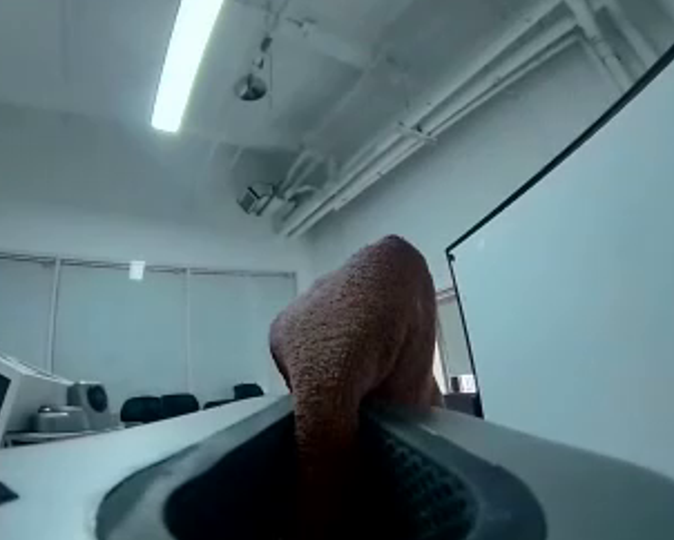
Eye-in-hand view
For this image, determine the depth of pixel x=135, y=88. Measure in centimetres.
About 239.2 cm.
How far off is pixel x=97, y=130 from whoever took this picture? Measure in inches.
About 112.9 in.
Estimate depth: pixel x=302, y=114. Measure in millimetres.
About 3130 mm.
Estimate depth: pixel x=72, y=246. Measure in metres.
About 2.597 m.
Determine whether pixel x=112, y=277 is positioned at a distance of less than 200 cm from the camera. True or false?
False.
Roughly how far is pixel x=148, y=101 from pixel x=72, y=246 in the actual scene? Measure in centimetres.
About 150.7 cm.
